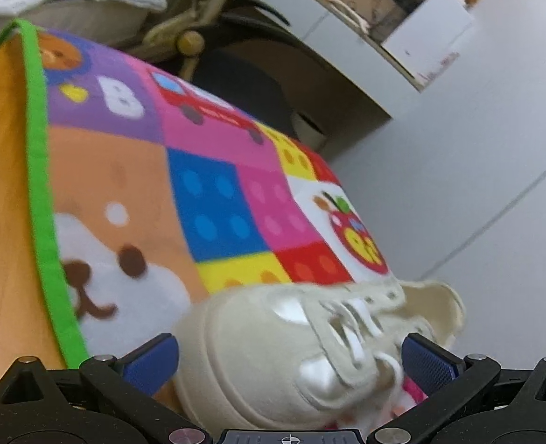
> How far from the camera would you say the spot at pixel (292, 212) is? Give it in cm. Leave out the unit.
38.4
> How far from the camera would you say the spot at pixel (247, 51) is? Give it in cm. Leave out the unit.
149.8
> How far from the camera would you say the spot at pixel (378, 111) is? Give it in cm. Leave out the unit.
141.2
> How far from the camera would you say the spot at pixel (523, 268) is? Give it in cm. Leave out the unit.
52.9
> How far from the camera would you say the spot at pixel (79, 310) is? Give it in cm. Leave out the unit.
15.7
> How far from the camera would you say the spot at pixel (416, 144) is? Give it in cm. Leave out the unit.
106.3
